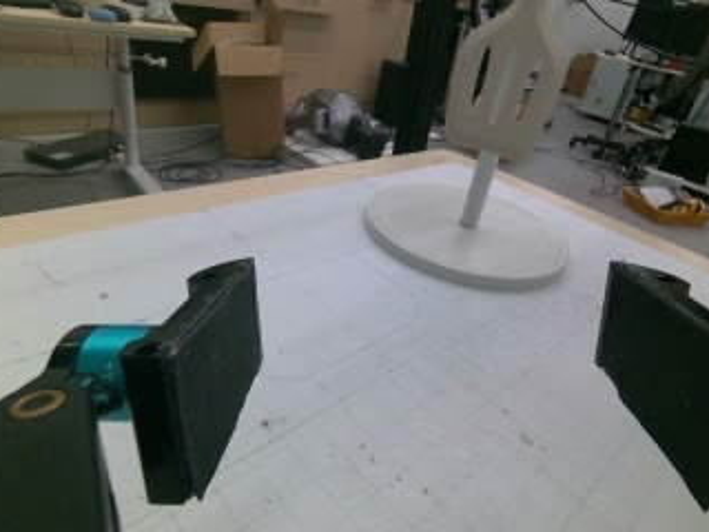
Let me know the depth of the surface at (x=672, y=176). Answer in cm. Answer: 282.9 cm
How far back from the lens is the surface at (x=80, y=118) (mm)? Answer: 2285 mm
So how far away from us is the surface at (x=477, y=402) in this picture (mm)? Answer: 290 mm
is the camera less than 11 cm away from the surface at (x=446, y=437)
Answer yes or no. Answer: no
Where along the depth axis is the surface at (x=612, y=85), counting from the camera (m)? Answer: 3.902 m
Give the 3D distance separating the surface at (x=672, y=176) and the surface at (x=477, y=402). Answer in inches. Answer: 126.9 in
